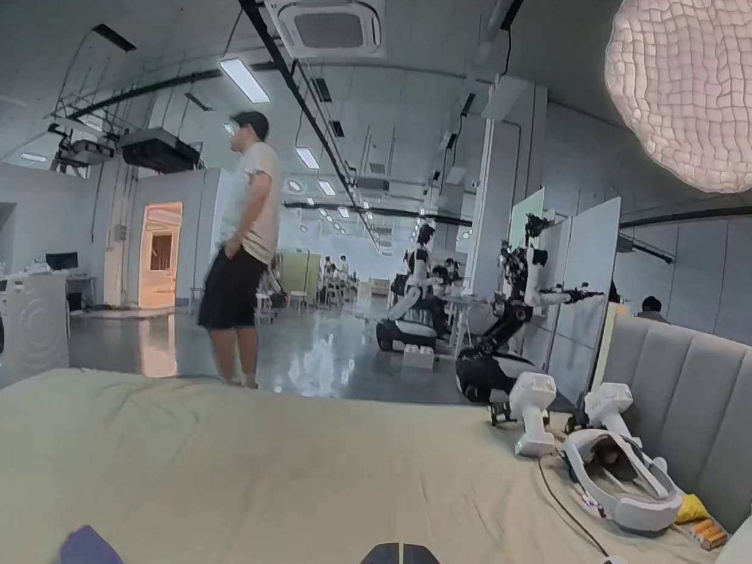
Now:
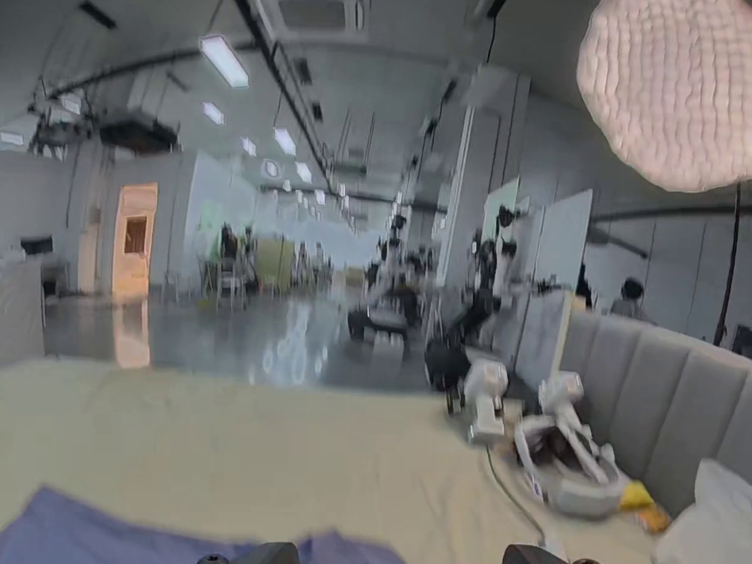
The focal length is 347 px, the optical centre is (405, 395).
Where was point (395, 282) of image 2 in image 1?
[423, 293]
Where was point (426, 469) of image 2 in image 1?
[477, 486]
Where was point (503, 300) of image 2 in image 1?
[535, 308]
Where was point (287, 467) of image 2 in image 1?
[329, 485]
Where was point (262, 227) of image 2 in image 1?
[287, 242]
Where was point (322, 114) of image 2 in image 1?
[343, 130]
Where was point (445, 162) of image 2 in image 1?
[467, 174]
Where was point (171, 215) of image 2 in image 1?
[196, 231]
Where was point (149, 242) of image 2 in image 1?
[174, 256]
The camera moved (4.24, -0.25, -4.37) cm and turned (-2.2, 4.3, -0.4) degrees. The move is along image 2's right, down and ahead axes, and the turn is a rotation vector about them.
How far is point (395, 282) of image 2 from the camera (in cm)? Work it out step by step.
Same point in image 1: (423, 293)
Lens distortion: small
With the camera's turn undone = (423, 293) rotated by (2.2, -4.3, 0.4) degrees = (398, 279)
Parallax in x = 398 - 395 = 3 px, too small to triangulate
Estimated depth: about 393.7 cm
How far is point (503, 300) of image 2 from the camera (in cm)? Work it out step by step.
Same point in image 1: (535, 308)
Lens distortion: too large to triangulate
Estimated depth: about 252.8 cm
